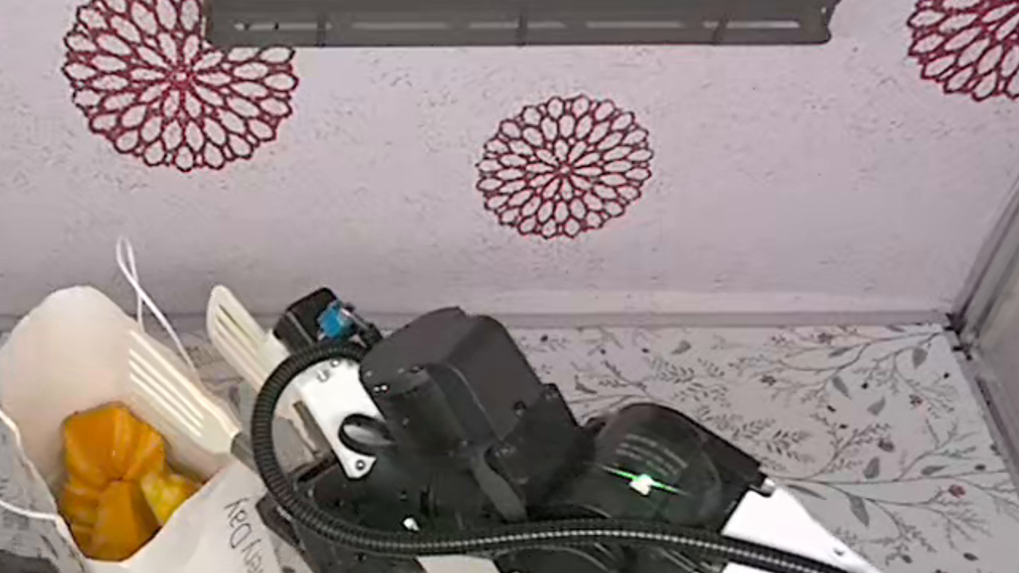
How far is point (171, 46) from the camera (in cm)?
104.2
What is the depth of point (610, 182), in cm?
116.6
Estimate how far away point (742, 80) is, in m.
1.08
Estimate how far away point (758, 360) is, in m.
1.22
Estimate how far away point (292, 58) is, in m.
1.05
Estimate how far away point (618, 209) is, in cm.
119.5
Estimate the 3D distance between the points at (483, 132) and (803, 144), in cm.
30.5
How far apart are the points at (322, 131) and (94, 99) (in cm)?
21.0
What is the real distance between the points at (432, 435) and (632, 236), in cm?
76.8
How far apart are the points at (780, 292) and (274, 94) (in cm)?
58.8
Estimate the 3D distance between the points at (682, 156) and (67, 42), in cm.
58.1
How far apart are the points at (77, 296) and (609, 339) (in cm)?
57.6
